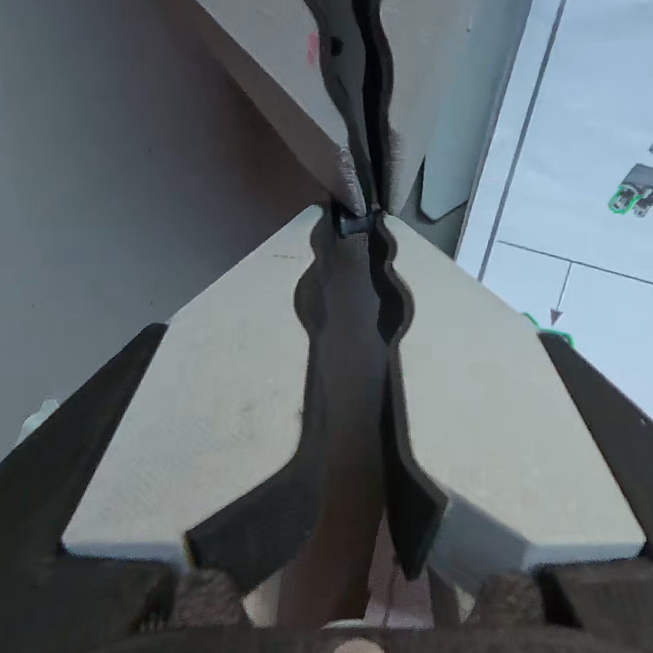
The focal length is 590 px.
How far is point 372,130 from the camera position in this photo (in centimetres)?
11.2

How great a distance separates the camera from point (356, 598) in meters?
0.187

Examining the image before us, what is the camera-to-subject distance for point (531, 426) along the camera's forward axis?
0.259 ft

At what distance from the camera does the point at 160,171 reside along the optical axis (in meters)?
0.182

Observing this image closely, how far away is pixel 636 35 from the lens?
0.127m

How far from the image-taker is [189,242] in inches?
7.23

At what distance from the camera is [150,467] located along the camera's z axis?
0.076 m

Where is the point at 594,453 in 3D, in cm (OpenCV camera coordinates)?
(3.4, 1.6, 7.5)

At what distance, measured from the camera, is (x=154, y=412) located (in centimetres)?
8.3

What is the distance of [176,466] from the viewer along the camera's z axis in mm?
76
